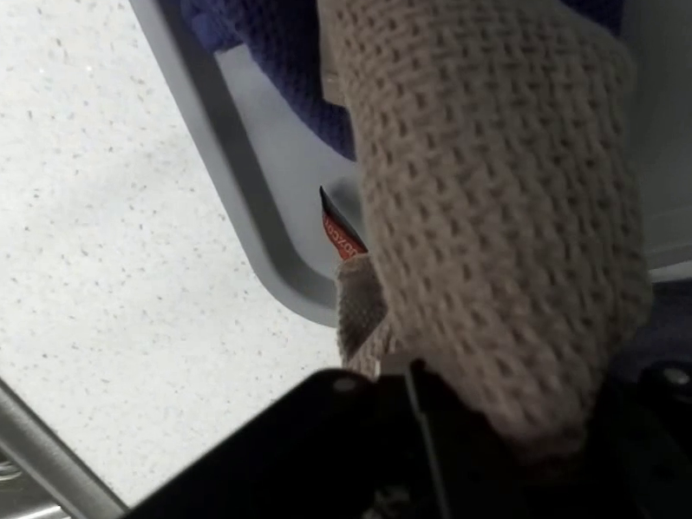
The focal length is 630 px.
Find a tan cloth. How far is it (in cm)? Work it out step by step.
Pixel: (502, 290)
Endpoints: (364, 218), (638, 202)
Apparent size = sqrt((638 - 364)^2 + (218 - 202)^2) = 274 px
Real size: about 5.2 cm
Distance = focal length * real size / apparent size = 630 * 5.2 / 274 = 12.0 cm
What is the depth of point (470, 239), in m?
0.113
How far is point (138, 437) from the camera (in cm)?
41.7
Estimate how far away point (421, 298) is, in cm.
11.9
